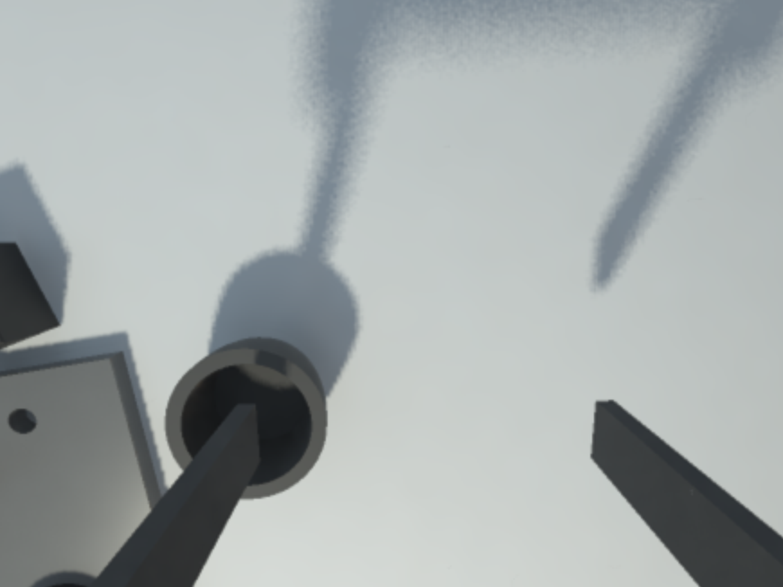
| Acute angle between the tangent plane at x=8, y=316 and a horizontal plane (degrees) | 90 deg |
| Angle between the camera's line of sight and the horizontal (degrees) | 81 deg |
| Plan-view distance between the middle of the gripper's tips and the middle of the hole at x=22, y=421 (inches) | 5 inches |
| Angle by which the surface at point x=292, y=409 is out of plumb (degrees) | 89 deg |
